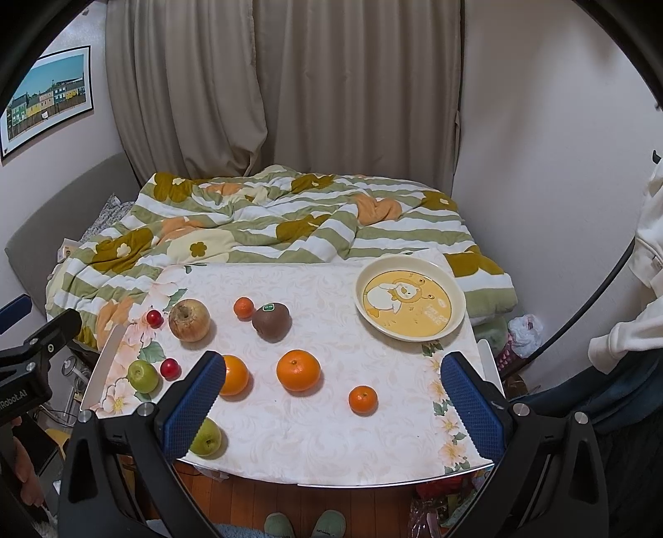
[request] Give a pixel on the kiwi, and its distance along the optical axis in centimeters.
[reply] column 272, row 322, 38 cm
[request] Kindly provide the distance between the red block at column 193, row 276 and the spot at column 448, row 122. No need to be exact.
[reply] not found
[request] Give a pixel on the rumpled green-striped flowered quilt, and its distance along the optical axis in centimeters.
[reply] column 265, row 215, 98 cm
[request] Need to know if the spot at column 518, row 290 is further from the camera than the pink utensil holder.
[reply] can't see any pink utensil holder
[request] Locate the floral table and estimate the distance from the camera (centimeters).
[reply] column 315, row 447, 27 cm
